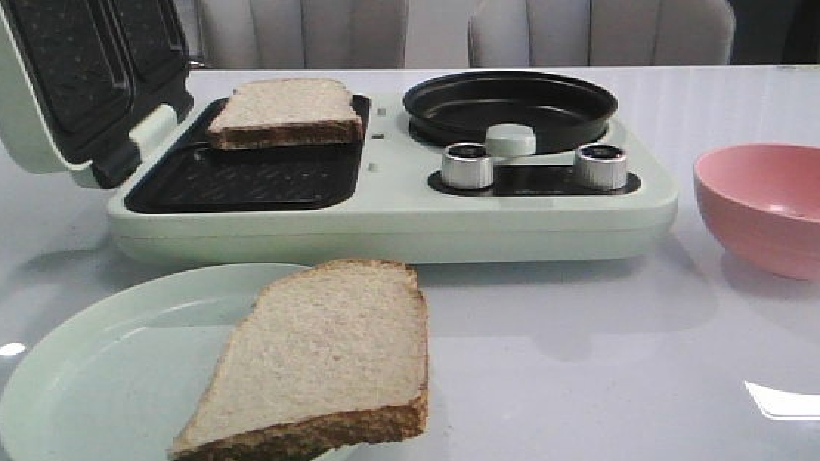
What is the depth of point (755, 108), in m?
0.820
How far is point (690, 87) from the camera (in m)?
0.904
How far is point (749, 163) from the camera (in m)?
0.524
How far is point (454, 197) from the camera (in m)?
0.443
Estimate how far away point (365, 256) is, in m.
0.434
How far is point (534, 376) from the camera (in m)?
0.382
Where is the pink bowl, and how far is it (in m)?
(794, 210), 0.519 m
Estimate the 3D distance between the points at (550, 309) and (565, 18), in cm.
107.3
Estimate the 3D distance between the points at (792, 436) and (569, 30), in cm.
116.5
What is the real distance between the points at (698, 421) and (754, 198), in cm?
23.6
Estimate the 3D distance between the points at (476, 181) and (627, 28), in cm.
105.6
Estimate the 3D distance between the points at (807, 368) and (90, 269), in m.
0.442
